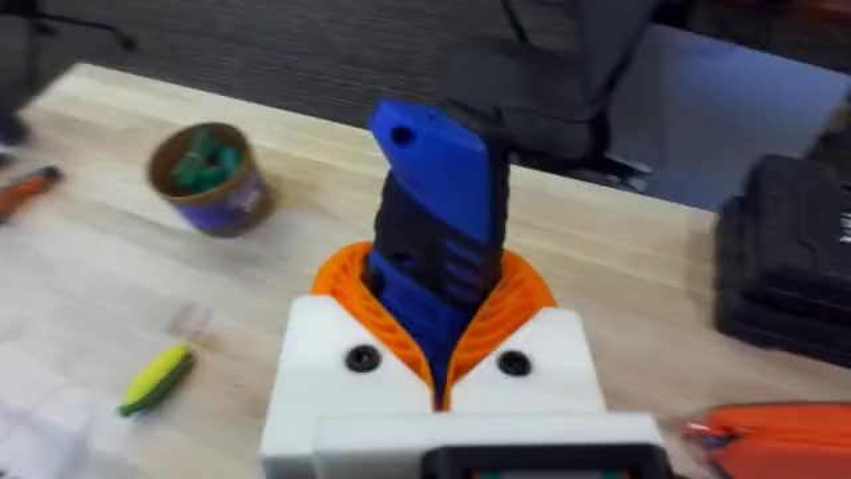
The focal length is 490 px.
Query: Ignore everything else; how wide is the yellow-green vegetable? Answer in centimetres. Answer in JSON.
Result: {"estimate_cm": 3.7}
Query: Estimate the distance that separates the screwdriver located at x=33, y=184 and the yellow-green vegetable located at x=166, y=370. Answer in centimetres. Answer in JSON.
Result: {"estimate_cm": 43.7}
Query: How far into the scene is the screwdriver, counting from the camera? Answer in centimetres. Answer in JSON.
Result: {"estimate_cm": 74.8}
